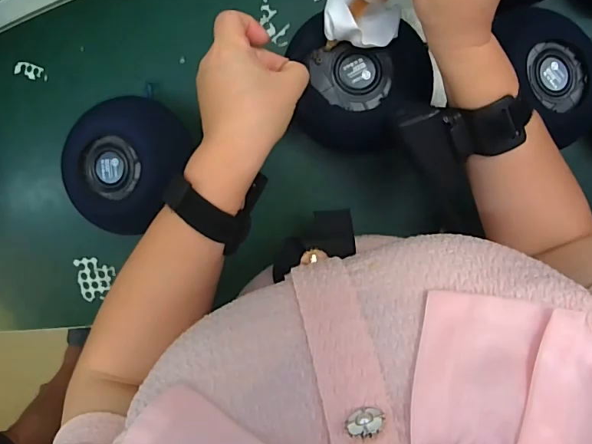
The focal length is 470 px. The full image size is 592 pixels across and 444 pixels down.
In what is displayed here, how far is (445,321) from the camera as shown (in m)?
0.20

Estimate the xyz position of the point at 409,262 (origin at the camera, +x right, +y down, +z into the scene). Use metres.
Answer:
(0.057, 0.020, 0.231)

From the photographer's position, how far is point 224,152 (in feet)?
1.01

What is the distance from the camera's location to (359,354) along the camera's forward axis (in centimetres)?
20.0

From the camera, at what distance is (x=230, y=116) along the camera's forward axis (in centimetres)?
30.5

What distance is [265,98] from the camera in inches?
12.19

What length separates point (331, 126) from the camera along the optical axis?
0.40 metres

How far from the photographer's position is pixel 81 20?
470 millimetres

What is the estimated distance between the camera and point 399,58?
14.48 inches

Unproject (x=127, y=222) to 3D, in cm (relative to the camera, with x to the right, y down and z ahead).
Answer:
(-15.7, 0.2, 42.2)

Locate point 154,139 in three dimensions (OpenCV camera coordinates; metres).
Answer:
(-0.128, -0.074, 0.410)

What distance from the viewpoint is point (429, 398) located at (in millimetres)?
181

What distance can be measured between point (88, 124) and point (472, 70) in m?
0.33
